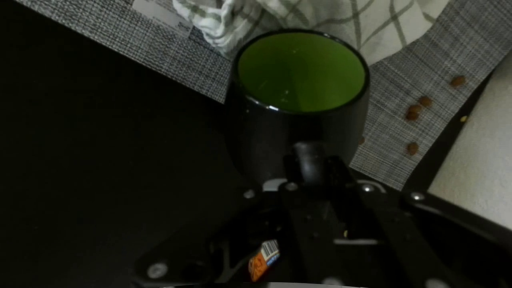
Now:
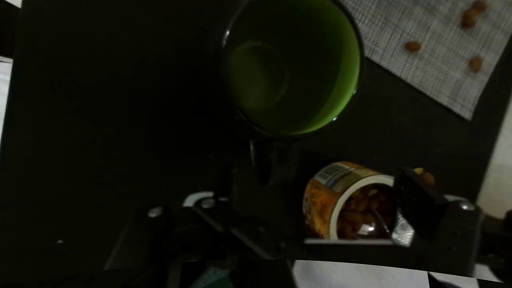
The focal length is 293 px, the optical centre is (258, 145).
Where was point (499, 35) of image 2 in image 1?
[438, 122]
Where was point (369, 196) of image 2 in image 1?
hidden
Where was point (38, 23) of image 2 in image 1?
out of view
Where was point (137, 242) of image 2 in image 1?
on the gripper
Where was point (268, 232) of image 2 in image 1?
on the gripper
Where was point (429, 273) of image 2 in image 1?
on the gripper
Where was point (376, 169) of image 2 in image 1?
hidden
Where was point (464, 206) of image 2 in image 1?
on the gripper
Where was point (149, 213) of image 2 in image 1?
on the gripper
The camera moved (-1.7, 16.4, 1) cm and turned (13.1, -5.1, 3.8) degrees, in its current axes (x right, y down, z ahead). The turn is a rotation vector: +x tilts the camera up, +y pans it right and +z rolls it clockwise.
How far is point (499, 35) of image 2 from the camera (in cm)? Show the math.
Match in image 1: (438, 122)
Lens distortion: small
With the camera's turn undone = (438, 122) rotated by (-13.1, 5.1, -3.8) degrees = (477, 176)
Parallax in y = 176 - 35 = 141 px
Pixels from centre = 176 - 145 = 31 px
Depth = (focal length * move down - pixels from centre * move ahead) / parallax = (293 * 16.4 - 31 * 1) / 141 = (4805.2 - 31) / 141 = 4774.2 / 141 = 33.9 cm
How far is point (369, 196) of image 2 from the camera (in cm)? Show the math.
Match in image 1: hidden, so can't triangulate
Depth by eye ~ 28.0 cm
